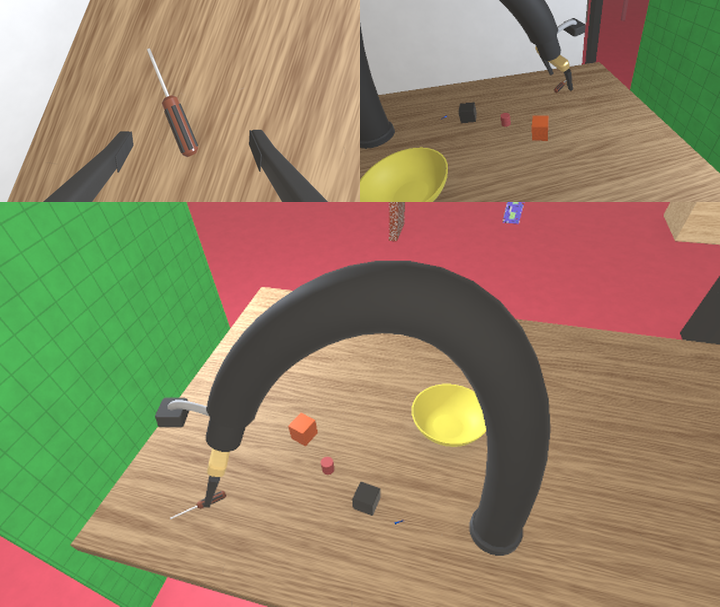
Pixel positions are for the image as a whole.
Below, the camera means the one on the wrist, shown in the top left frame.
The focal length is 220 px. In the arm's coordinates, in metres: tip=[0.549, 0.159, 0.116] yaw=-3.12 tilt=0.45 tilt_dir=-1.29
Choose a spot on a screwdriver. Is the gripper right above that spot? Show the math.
Screwdriver: at (176, 119)
Going straight down, the gripper lands at: (198, 133)
Error right in the image ≈ -0.016 m
Error up in the image ≈ 0.013 m
Image right, in the arm's axes = (cos(yaw), sin(yaw)) = (cos(-3.12), sin(-3.12)) = (-1.000, -0.022)
Image up, in the arm's axes = (-sin(yaw), cos(yaw)) = (0.022, -1.000)
Move = error right × image right + error up × image up = -0.016 × (-1.000, -0.022) + 0.013 × (0.022, -1.000) = (0.016, -0.013) m
Target = tip + move = (0.549, 0.159) + (0.016, -0.013) = (0.565, 0.146) m
Length of the move = √(0.016² + (-0.013)²) = 0.021 m
Lined up (within 0.02 m)? 0.021 ≥ 0.02, so no
